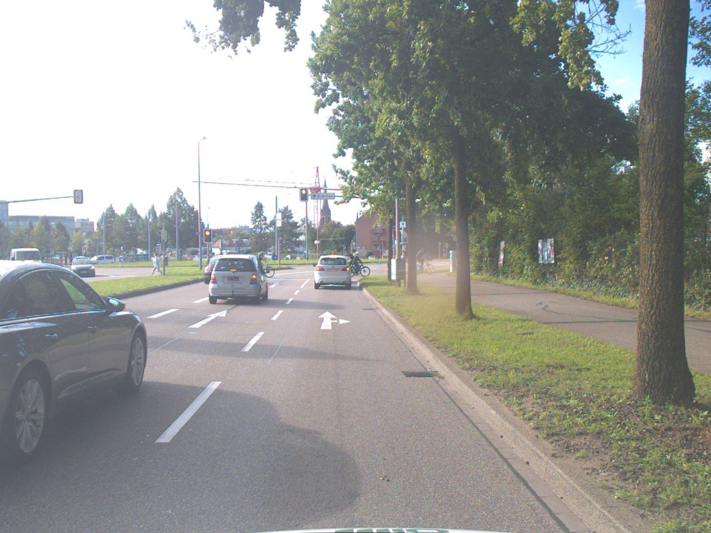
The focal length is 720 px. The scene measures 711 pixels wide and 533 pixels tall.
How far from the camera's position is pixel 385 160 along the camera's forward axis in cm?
2431

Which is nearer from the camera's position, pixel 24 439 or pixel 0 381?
pixel 0 381

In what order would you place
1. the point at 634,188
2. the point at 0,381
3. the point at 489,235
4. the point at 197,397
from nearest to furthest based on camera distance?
the point at 0,381 → the point at 197,397 → the point at 634,188 → the point at 489,235

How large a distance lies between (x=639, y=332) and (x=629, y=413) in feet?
24.2

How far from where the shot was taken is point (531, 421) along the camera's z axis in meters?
6.30

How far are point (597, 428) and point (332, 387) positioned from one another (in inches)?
147

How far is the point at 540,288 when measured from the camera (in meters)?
26.3

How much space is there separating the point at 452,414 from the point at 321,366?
3551mm

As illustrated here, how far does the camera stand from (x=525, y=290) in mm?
26057

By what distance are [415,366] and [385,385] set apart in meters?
1.72

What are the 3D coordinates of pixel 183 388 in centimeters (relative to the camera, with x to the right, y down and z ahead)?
(-207, 140, 862)

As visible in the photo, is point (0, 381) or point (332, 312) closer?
point (0, 381)

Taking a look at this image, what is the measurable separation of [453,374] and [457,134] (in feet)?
27.3

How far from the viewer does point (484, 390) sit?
25.9ft

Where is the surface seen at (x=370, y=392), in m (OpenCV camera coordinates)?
(0.18, 1.42, 8.48)

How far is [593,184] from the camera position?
80.7 feet

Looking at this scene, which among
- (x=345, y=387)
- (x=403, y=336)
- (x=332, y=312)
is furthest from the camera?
(x=332, y=312)

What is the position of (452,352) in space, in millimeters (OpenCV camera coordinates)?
(1424, 1213, 10571)

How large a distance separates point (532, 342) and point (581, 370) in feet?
11.0

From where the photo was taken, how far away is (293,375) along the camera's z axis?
9.64 m

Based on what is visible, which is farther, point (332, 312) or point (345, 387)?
point (332, 312)

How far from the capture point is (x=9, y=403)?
4972mm

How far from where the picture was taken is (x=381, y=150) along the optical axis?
24314 millimetres
